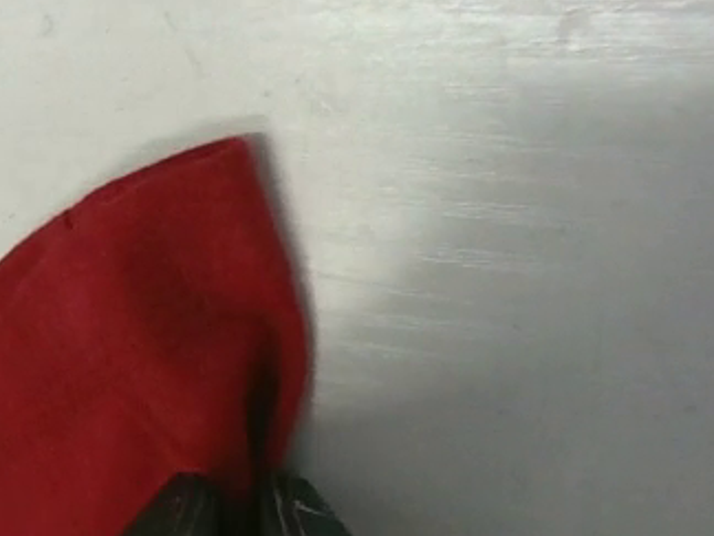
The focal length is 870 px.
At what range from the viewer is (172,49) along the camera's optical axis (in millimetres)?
121

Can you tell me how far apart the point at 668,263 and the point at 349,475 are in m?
0.060

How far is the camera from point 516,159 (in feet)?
0.350

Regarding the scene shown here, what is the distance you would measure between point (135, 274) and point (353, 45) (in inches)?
1.99

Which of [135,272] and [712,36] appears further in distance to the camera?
[135,272]

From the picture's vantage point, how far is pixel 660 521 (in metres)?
0.117

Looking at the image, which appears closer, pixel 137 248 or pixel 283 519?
pixel 283 519

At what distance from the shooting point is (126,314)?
0.448 feet

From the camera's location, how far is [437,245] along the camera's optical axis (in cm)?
11.5

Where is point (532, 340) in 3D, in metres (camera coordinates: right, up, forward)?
(0.022, -0.009, 0.115)

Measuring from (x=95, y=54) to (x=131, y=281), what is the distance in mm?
35

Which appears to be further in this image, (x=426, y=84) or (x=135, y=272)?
(x=135, y=272)

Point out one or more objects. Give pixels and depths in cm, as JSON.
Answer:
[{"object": "fabric", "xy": [93, 349], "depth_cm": 14.3}]

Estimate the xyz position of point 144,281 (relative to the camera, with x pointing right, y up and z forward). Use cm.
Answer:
(-3.4, -0.2, 13.4)

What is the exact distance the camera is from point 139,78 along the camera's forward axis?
0.125 meters

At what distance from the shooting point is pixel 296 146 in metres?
0.118

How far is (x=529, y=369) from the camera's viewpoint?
0.383ft

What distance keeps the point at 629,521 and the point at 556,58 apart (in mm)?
62
